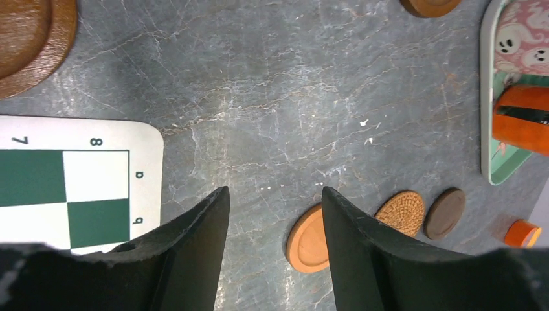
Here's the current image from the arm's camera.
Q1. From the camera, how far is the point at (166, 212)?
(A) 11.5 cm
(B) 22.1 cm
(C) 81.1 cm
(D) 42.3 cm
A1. B

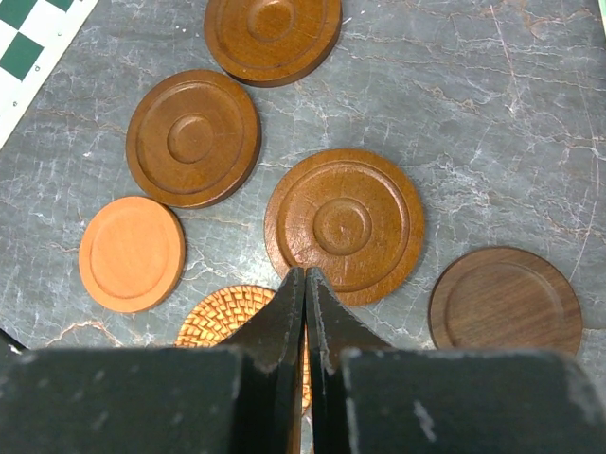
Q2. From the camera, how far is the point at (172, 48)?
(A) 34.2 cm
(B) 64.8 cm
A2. A

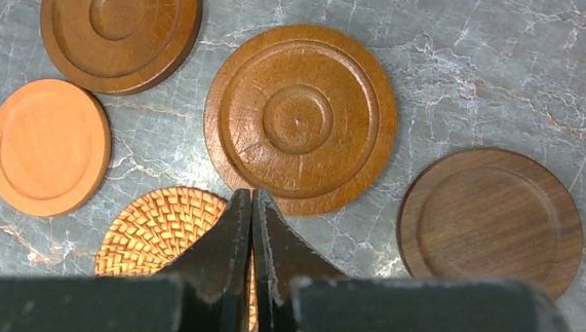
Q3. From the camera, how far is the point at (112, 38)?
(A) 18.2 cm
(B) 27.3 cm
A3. B

